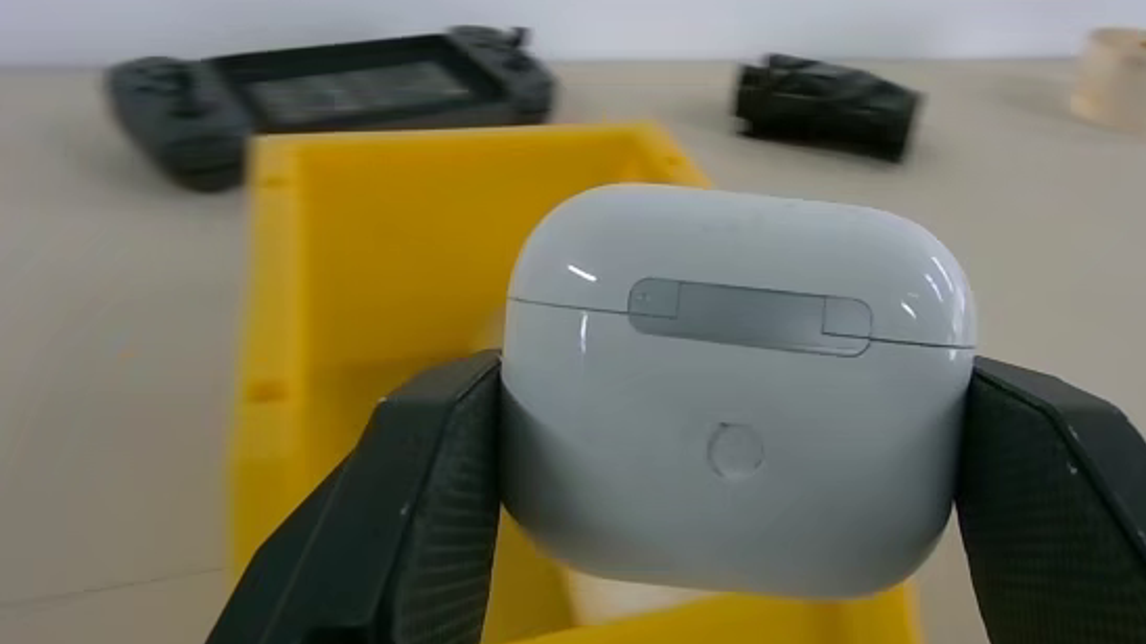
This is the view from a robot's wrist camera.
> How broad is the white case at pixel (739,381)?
5.0 cm
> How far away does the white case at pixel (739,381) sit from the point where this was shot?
8.7 cm
